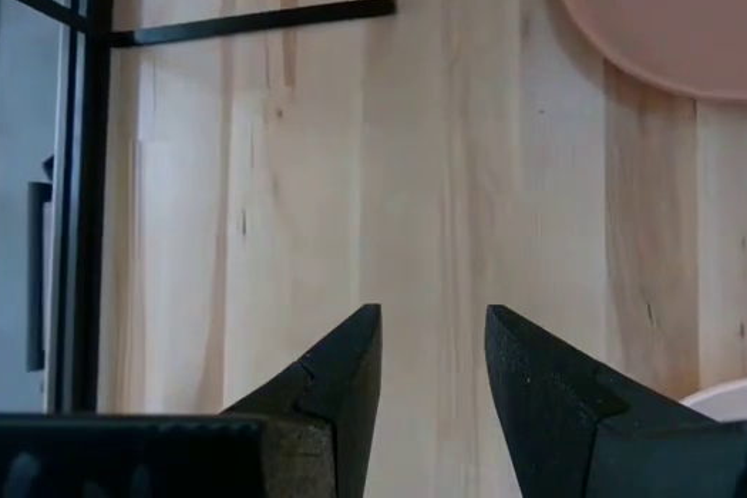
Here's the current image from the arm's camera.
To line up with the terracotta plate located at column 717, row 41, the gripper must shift right.
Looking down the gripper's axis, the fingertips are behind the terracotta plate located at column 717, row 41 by 15.8cm.
